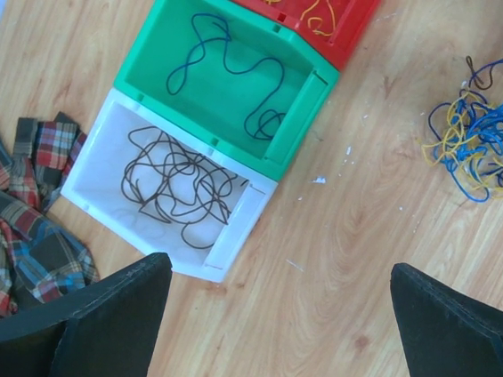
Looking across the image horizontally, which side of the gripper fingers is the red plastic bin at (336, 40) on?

right

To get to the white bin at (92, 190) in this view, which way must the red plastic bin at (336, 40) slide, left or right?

left

